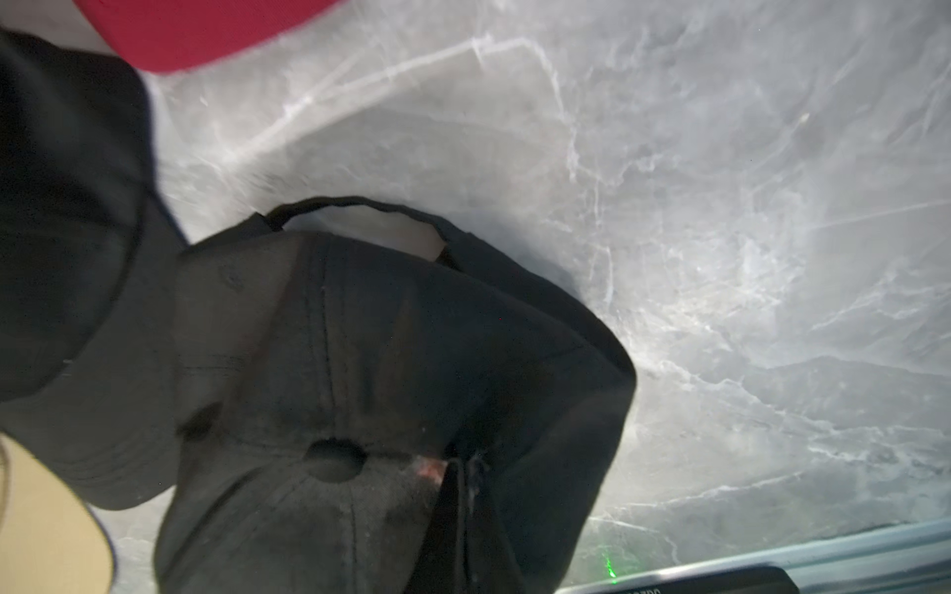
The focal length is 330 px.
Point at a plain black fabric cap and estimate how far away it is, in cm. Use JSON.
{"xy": [90, 242], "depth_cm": 16.0}
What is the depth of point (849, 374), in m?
0.173
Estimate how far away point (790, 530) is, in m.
0.198
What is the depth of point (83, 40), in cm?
15.7
